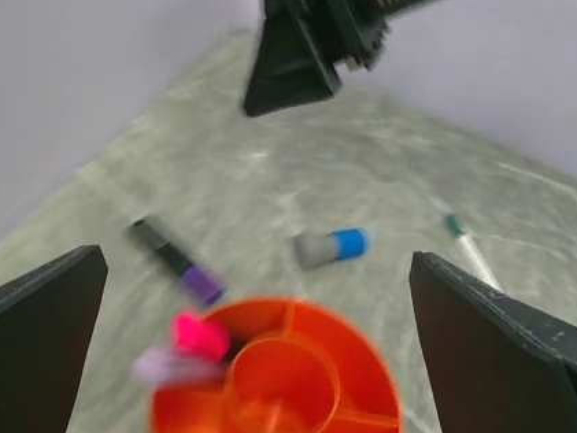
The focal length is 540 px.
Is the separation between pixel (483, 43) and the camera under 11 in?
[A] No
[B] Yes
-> [A] No
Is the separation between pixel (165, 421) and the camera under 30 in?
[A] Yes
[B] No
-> [A] Yes
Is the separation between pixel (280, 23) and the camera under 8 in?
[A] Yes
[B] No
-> [B] No
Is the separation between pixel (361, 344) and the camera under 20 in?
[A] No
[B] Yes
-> [B] Yes
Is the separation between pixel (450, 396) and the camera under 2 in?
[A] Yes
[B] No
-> [B] No
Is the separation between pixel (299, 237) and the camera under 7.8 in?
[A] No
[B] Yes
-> [A] No
